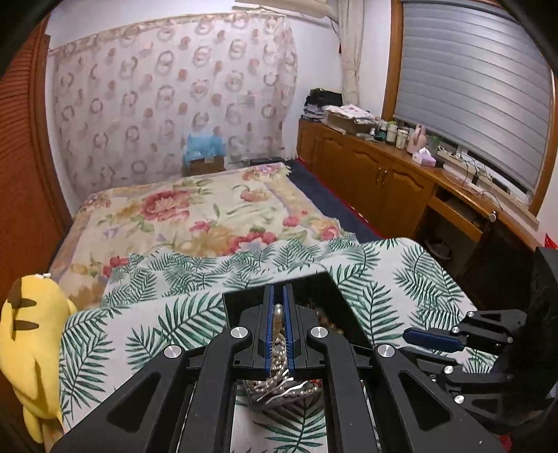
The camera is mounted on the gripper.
**I'm trying to tell which is farther from the camera, the spot at (233, 165) or the spot at (217, 364).**
spot at (233, 165)

**Tell me how far into the scene the spot at (250, 157) sits, measured from the camera. I need it in feet. Digits only.**
6.6

**Give me the depth of the spot at (141, 168). I need it in feet. Digits only.**
5.2

**closer one? the spot at (125, 335) / the spot at (269, 55)**
spot at (125, 335)

**How much distance separates the camera from the spot at (114, 173) (feet)? Digits only.**
4.8

